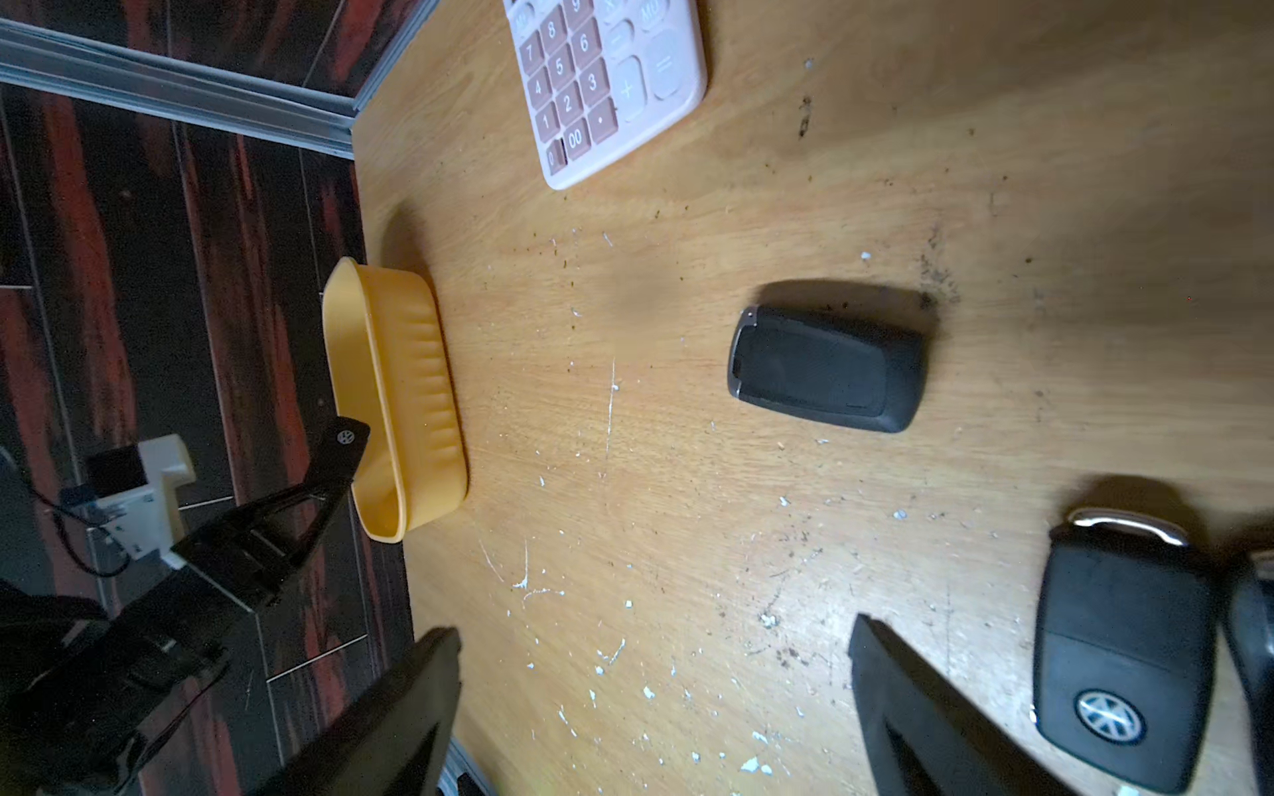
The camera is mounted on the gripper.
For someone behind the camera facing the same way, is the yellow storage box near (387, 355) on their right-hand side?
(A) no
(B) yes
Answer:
(A)
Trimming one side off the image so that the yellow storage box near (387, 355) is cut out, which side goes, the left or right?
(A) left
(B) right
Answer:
(A)
